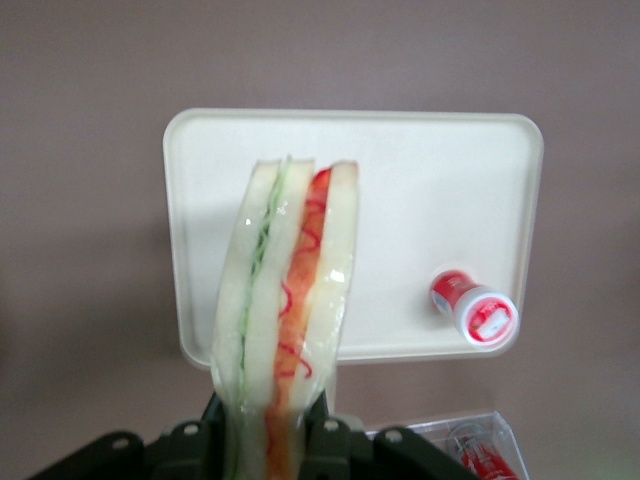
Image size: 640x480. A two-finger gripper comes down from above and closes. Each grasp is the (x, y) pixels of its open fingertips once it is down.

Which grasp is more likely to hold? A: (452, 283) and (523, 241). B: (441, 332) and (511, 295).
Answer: B

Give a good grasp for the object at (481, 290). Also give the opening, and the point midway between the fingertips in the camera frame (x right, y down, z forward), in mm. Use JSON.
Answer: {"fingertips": [[449, 338], [501, 280]], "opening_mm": 76, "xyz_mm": [152, 65, 386]}

